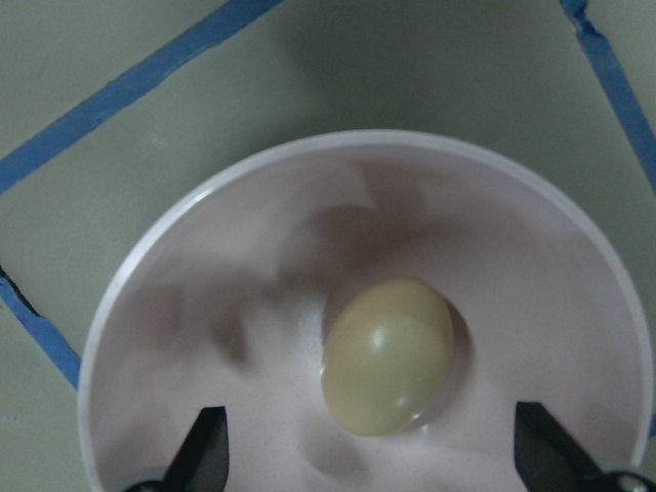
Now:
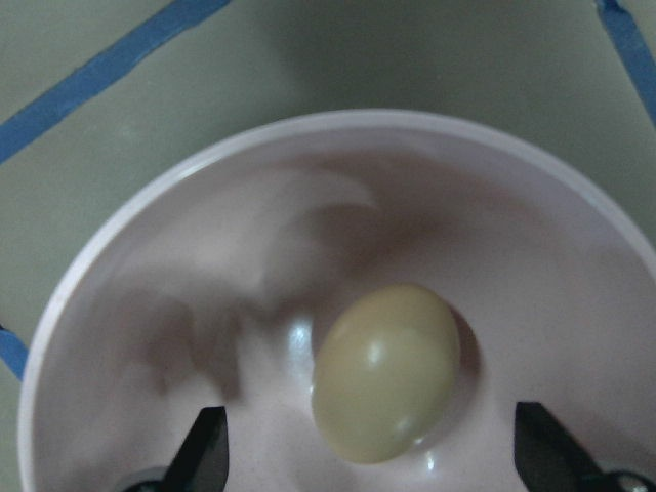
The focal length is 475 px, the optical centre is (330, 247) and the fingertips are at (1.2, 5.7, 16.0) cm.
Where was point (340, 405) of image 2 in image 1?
[348, 382]
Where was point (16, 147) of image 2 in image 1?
[54, 151]
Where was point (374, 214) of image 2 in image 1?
[377, 215]
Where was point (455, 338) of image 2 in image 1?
[449, 326]
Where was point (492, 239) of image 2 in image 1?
[480, 239]
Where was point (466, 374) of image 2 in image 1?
[458, 358]
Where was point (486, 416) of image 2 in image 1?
[476, 396]
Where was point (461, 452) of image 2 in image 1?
[454, 427]
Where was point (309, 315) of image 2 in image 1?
[318, 304]
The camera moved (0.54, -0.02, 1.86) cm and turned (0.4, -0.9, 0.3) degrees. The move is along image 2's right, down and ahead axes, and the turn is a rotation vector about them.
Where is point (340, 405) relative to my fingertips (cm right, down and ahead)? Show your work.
In image 1: (348, 382)
Lens distortion: small, but the point shifts too little to triangulate reliably
Depth by eye ≈ 13.8 cm
Right of the camera = (x − centre x) × depth / focal length = (340 − 330) × 13.8 / 475 = 0.3 cm
Down from the camera = (y − centre y) × depth / focal length = (405 − 247) × 13.8 / 475 = 4.6 cm
From the fingertips = (right, down, depth) − fingertips = (0.3, 4.6, 13.8) − (1.2, 5.7, 16.0) = (-0.9, -1.1, -2.2) cm
If I closed now, would that point be between the fingertips? maybe
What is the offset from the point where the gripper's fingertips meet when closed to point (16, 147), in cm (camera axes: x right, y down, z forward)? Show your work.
In image 1: (54, 151)
Lens distortion: small
Corrected for the turn = (54, 151) rotated by (-0.4, 0.9, -0.3) degrees = (64, 157)
Parallax in x = 64 − 16 = 48 px
Pixels from centre = 64 − 330 = -266 px
Depth = (focal length × move right − pixels from centre × move ahead) / parallax = (475 × 0.54 − (-266) × 1.86) / 48 = (256.5 − (-494.76)) / 48 = 751.26 / 48 = 15.7 cm
Right of the camera = (x − centre x) × depth / focal length = (16 − 330) × 15.7 / 475 = -10.4 cm
Down from the camera = (y − centre y) × depth / focal length = (147 − 247) × 15.7 / 475 = -3.3 cm
From the fingertips = (right, down, depth) − fingertips = (-10.4, -3.3, 15.7) − (1.2, 5.7, 16.0) = (-11.6, -9.0, -0.3) cm
If I closed now, would that point be between the fingertips? no
